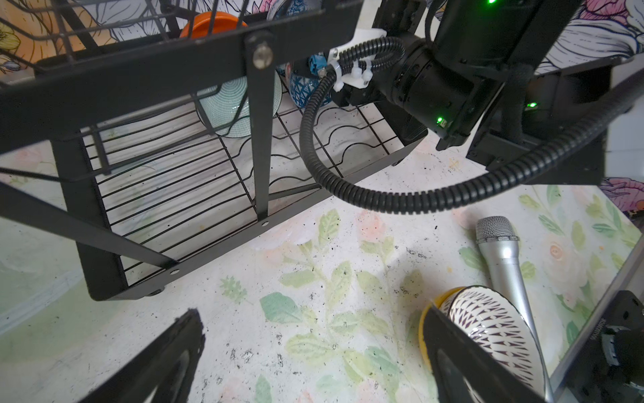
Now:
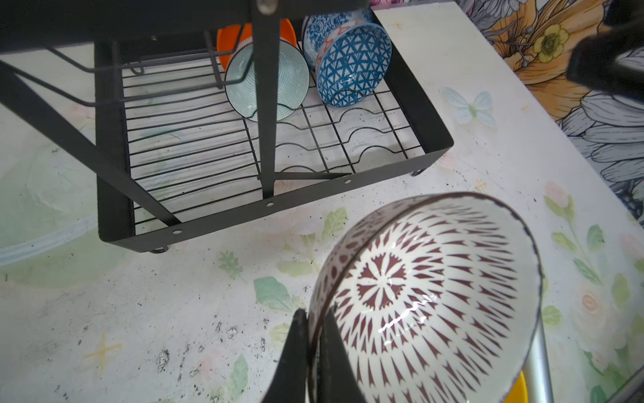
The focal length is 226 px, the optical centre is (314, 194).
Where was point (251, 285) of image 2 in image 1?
[257, 305]
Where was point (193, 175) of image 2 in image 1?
[176, 205]
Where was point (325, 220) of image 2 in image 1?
[318, 225]
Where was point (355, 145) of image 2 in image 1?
[335, 145]
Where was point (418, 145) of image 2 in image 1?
[394, 136]
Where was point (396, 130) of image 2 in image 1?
[372, 124]
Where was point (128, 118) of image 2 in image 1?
[91, 157]
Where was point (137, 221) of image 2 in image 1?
[125, 268]
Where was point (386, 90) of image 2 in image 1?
hidden
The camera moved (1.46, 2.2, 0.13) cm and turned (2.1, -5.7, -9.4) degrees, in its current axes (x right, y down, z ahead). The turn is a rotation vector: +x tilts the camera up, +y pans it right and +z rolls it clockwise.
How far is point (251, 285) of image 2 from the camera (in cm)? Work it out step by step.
In image 1: (257, 305)
Lens distortion: small, but non-square pixels can throw off triangulation
Depth ≈ 27.1 cm
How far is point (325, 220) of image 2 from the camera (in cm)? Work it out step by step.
In image 1: (318, 225)
Lens distortion: small
Corrected for the turn = (318, 225) rotated by (-2.1, 5.7, 9.4) degrees = (335, 236)
Shift in y = 236 - 220 = 16 px
Pixels from centre = 236 - 194 = 42 px
Depth = (focal length * move down - pixels from centre * move ahead) / shift = (226 * 2.2 - 42 * 0.13) / 16 = (497.2 - 5.46) / 16 = 491.74 / 16 = 30.7 cm
